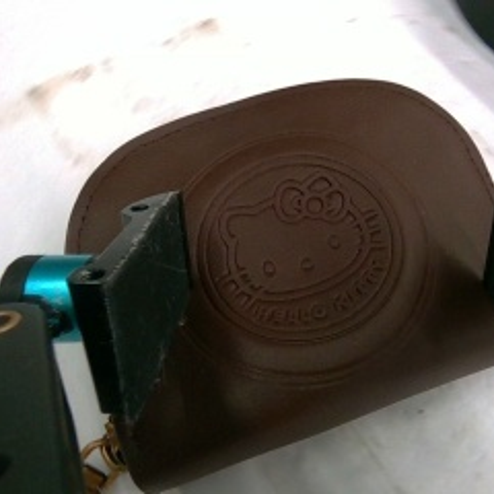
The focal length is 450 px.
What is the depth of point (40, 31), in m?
0.174
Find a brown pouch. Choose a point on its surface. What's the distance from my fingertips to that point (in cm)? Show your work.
Where the fingertips would meet: at (337, 272), depth ~ 11.2 cm
Brown pouch: at (328, 171), depth ~ 10.4 cm
Ahead = object depth - fingertip depth = 10.4 - 11.2 = -0.8 cm
Right of the fingertips ~ -0.3 cm
Down from the fingertips ~ -2.4 cm
Total distance = sqrt(ahead**2 + right**2 + down**2) = sqrt((-0.8)**2 + (-0.3)**2 + (-2.4)**2) = 2.5 cm
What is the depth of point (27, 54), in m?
0.167
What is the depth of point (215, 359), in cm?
9.3
